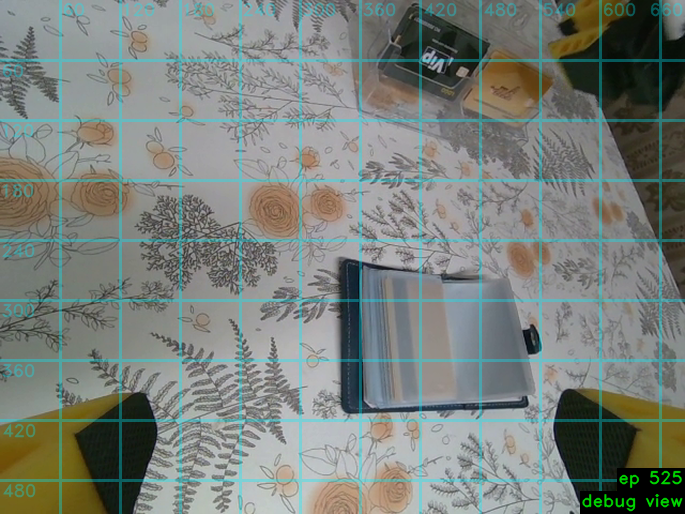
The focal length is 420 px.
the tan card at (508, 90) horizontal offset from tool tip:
156 millimeters right
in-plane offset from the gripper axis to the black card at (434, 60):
74 millimeters right, 69 millimeters up
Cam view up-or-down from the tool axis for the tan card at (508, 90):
Up
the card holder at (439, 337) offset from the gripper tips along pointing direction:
185 millimeters
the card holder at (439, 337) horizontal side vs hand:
Right
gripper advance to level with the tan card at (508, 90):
368 millimeters
